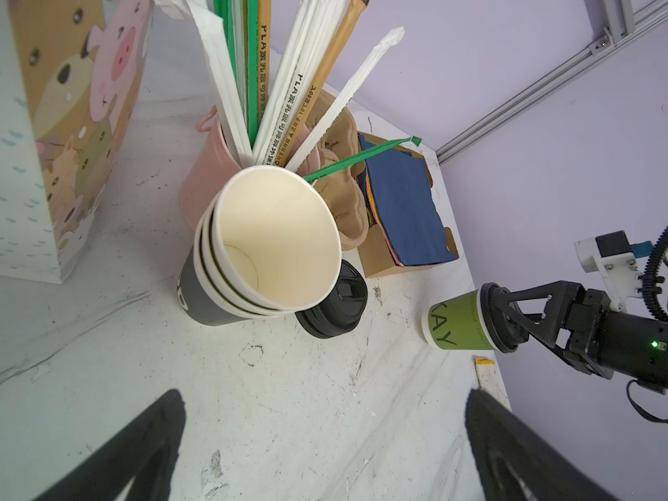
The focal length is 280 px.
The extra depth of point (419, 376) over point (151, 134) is 0.147 meters.
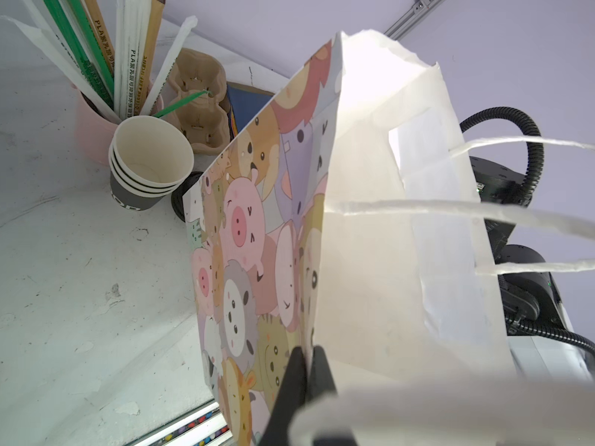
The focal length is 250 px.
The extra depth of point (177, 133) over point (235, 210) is 0.167 meters.
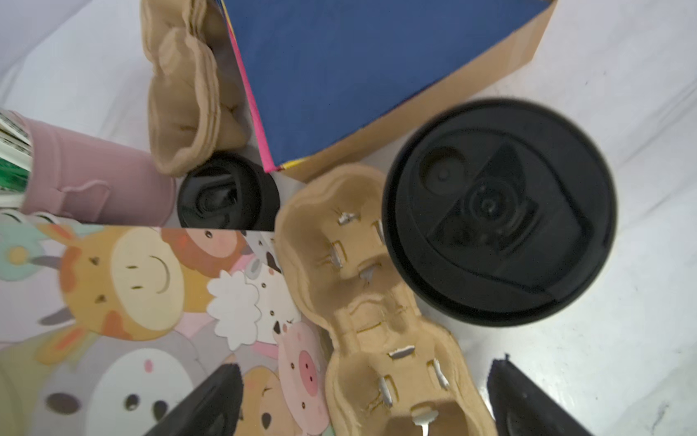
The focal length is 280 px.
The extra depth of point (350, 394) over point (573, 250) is 0.121 meters.
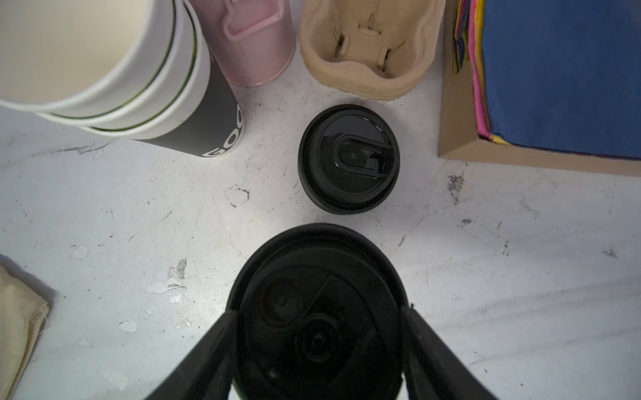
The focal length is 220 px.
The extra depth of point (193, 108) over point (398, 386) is 0.049 meters.
